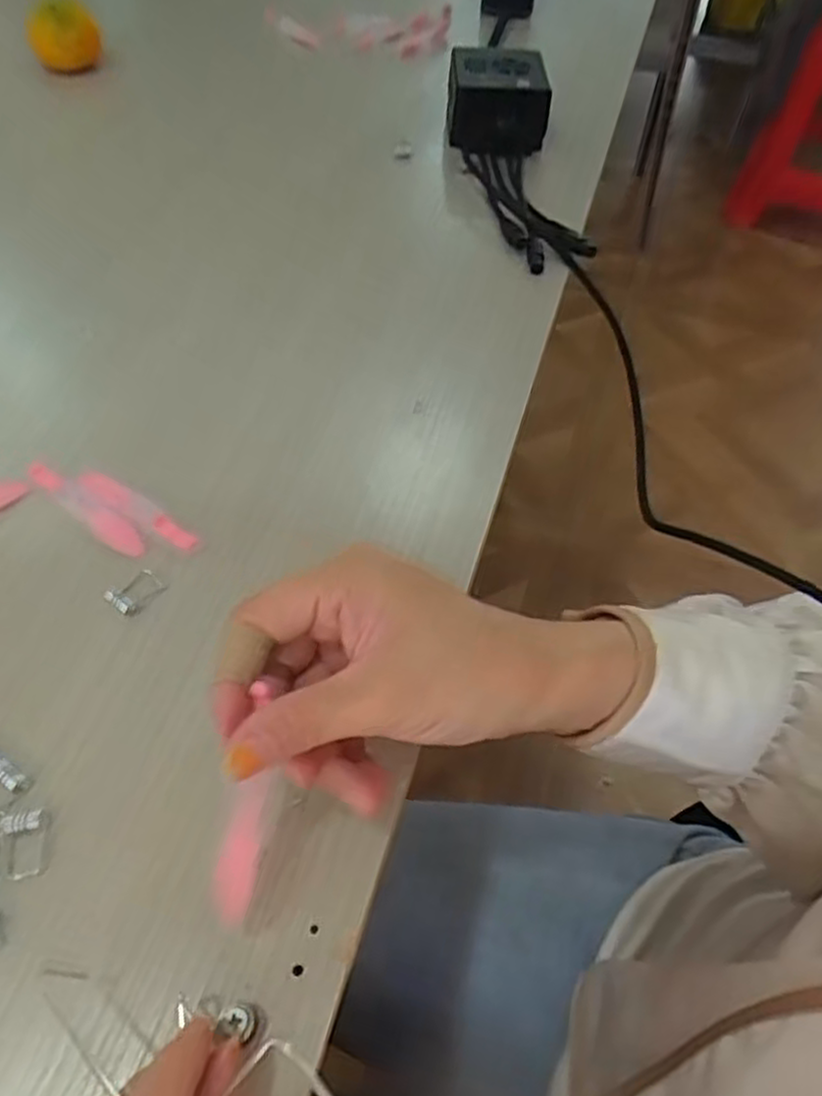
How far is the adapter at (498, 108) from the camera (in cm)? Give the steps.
Edges: (498, 47), (498, 155)
True size ~ 9.1 cm
Size in the image = 155 - 47 = 108 px
Focal length ~ 760 px
Distance from the camera = focal length * true size / size in the image = 760 * 9.1 / 108 = 64.0 cm
